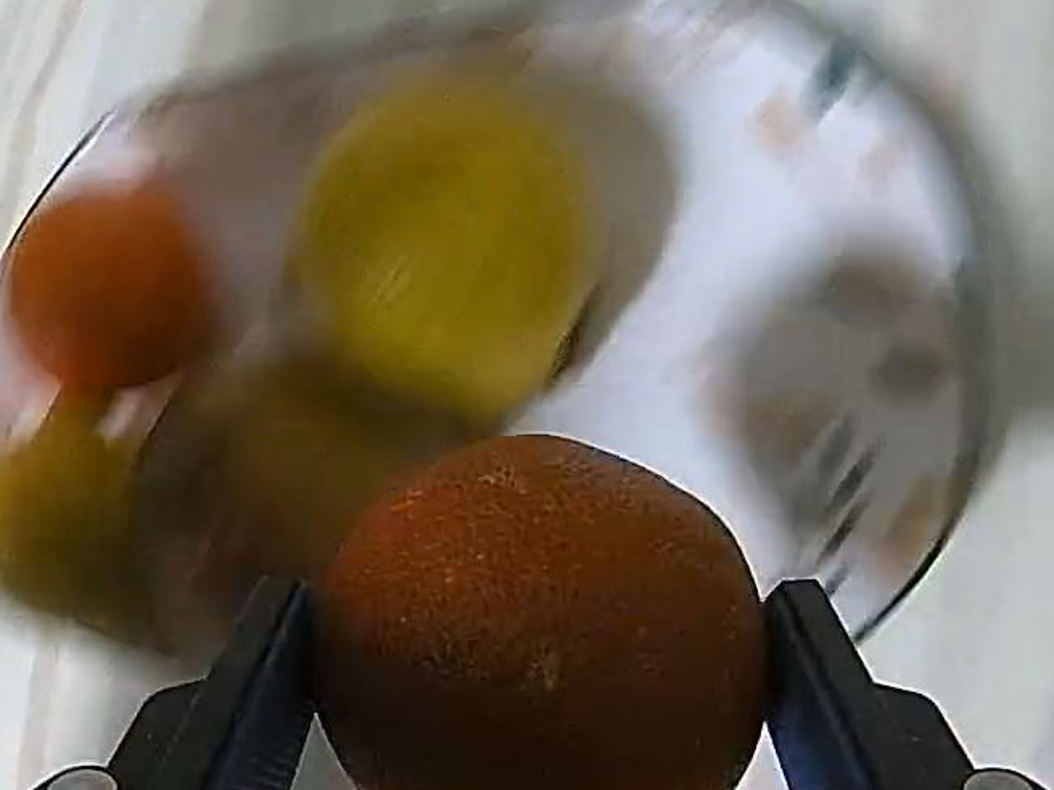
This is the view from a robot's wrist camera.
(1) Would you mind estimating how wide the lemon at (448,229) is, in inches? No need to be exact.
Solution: It measures about 2 in.
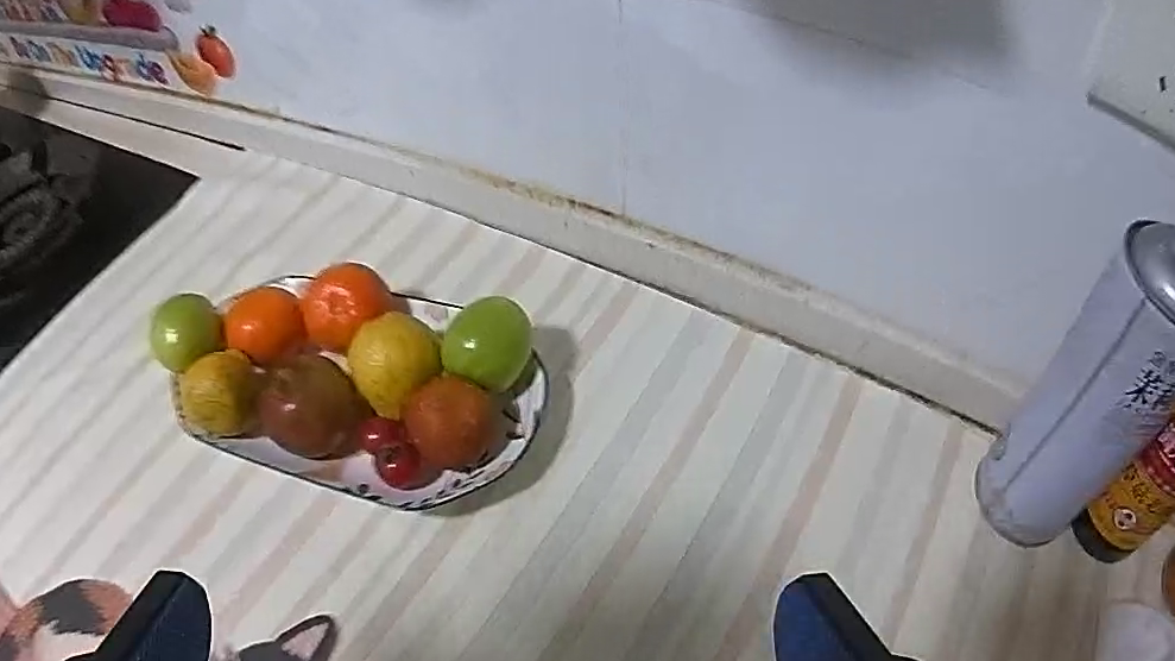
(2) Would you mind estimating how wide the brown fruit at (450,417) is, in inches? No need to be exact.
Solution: It measures about 2 in.
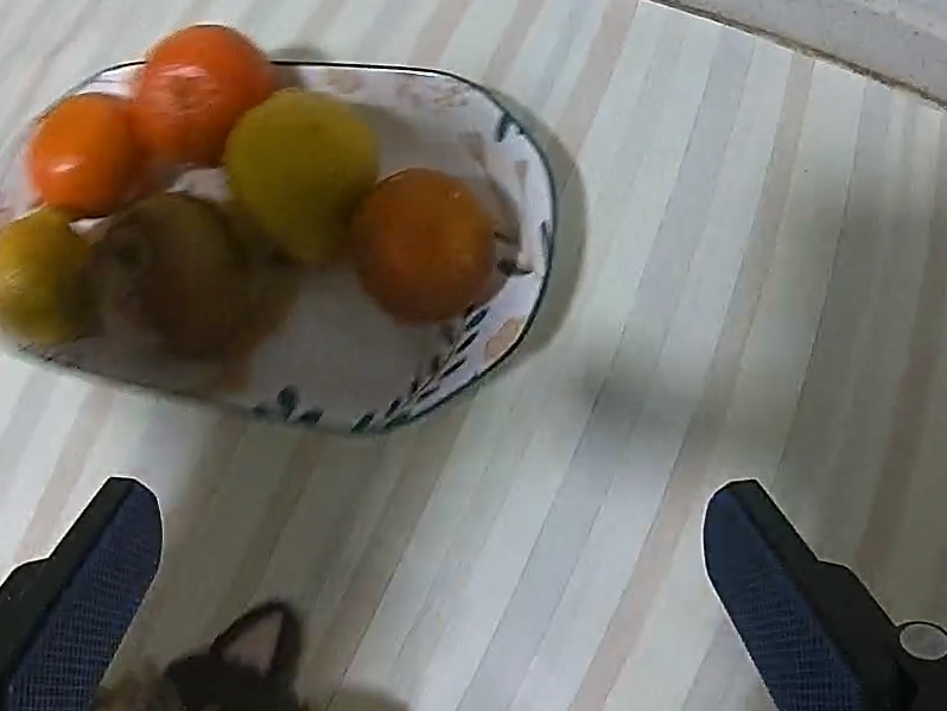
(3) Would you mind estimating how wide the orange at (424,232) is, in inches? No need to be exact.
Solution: It measures about 2 in.
